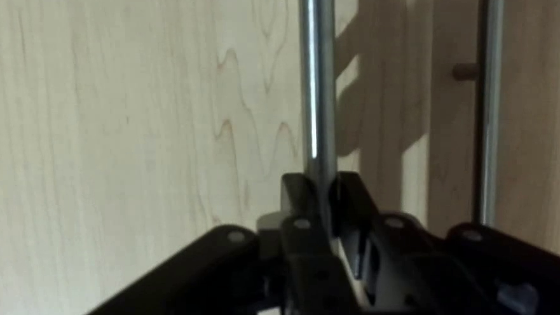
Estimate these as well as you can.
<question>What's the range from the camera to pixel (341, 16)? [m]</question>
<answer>~0.254 m</answer>
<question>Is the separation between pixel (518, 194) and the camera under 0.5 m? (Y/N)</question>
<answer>Y</answer>
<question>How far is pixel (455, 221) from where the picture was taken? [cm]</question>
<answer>~29.1 cm</answer>
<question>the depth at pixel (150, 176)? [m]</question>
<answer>~0.249 m</answer>
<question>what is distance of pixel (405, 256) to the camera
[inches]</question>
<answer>~4.4 in</answer>
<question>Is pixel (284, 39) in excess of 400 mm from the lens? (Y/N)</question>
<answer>N</answer>
